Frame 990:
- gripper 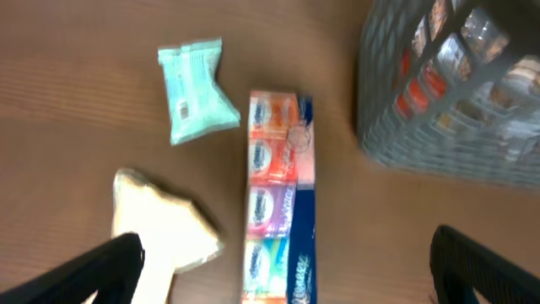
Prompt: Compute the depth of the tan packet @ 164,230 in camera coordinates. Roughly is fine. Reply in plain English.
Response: Roughly 11 inches from the viewpoint.

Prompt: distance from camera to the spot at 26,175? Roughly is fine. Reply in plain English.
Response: Its depth is about 12 inches.

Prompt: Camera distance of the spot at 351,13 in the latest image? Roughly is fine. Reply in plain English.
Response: 17 inches or so.

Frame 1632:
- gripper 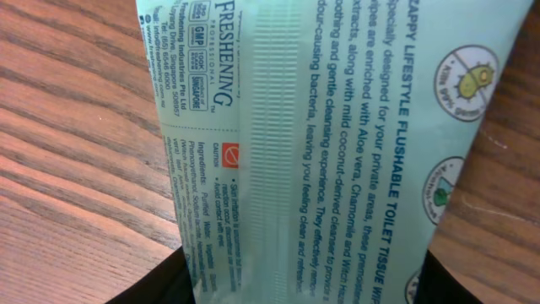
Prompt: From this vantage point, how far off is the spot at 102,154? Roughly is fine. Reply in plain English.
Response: About 4 inches from the camera.

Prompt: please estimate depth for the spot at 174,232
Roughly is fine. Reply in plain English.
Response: Its depth is about 4 inches.

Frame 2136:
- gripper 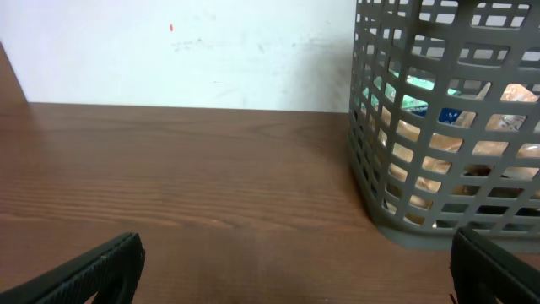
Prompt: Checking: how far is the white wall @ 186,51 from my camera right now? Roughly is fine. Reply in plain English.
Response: Close to 22 inches.

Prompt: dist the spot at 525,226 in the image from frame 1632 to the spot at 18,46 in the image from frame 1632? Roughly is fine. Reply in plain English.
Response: Somewhere around 7 inches.

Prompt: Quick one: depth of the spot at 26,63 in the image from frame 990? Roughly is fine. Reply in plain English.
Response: That's 14 inches.

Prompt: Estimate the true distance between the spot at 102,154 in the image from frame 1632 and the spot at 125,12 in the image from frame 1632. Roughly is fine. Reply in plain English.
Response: It's about 2 inches.

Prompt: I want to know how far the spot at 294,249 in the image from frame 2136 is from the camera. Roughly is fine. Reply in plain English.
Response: The spot at 294,249 in the image from frame 2136 sits about 12 inches away.

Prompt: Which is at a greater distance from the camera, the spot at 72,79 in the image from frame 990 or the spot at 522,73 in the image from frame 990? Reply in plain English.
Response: The spot at 72,79 in the image from frame 990 sits farther back.

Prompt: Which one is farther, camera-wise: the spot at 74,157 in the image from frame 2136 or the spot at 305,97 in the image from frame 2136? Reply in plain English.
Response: the spot at 305,97 in the image from frame 2136

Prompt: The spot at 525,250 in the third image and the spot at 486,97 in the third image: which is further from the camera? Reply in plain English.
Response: That's the spot at 525,250 in the third image.

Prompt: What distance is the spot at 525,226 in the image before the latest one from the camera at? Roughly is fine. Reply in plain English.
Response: Close to 3 inches.

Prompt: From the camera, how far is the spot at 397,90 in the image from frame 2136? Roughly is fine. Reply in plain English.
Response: Around 9 inches.

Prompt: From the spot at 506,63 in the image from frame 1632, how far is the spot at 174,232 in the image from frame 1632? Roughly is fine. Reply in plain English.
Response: They're about 5 inches apart.

